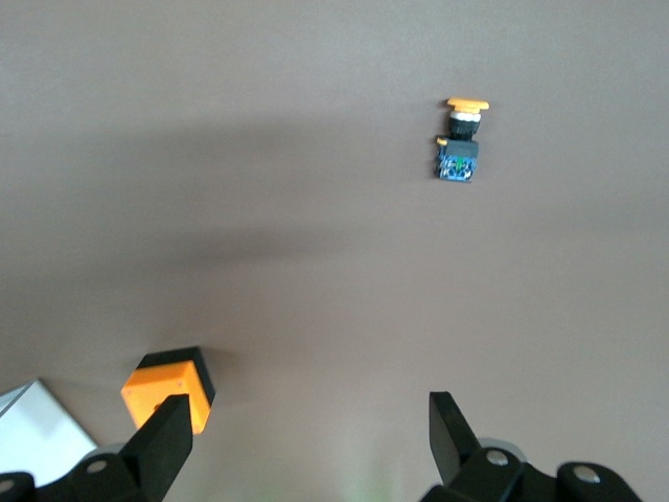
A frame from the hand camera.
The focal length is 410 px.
Q: camera to the spot at (444, 309) distance pls
[centimetres]
A: 48.4
Q: The spot at (181, 256) and the spot at (189, 419): distance in centimetres?
A: 32.4
Q: Q: distance between the spot at (652, 266) and the spot at (227, 395) in centimetres?
A: 54.3
